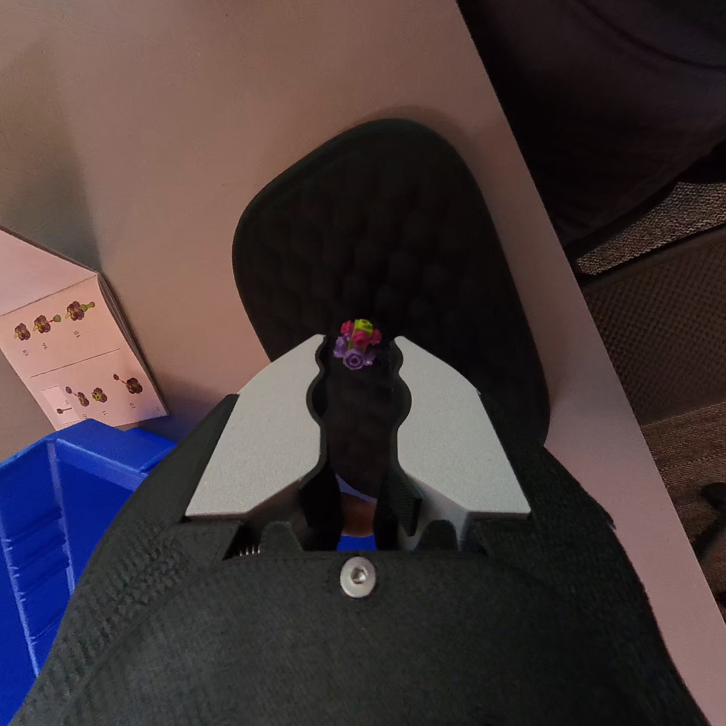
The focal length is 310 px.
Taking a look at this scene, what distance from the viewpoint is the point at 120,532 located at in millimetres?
59

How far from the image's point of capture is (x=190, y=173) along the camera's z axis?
165 millimetres

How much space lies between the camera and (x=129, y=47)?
15.3 cm

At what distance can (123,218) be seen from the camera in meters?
0.182

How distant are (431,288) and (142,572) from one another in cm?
12.9

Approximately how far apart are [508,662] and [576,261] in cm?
38.6

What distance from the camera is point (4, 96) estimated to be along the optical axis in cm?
17.5

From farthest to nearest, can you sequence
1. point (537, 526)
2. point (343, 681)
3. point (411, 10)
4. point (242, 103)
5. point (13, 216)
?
point (13, 216) → point (242, 103) → point (411, 10) → point (537, 526) → point (343, 681)

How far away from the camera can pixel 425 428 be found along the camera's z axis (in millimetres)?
82

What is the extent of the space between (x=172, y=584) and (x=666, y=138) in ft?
0.931

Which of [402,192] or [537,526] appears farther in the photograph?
[402,192]

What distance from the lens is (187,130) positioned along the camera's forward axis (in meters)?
0.159

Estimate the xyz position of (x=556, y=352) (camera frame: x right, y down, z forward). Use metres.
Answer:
(0.093, -0.005, 0.150)

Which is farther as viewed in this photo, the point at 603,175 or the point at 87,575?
the point at 603,175

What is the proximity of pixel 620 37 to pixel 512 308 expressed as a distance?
0.119 metres

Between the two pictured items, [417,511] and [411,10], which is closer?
[417,511]

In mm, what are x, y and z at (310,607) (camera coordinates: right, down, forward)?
(-8, 36, 46)

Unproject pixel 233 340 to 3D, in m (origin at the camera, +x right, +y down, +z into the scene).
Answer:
(-0.079, -0.014, 0.191)

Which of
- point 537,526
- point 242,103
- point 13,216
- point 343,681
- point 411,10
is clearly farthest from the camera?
point 13,216

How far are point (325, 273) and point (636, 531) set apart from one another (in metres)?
0.212

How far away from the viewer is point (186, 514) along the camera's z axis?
6.2 centimetres

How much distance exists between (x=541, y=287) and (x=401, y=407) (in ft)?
0.313

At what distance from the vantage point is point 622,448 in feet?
0.510
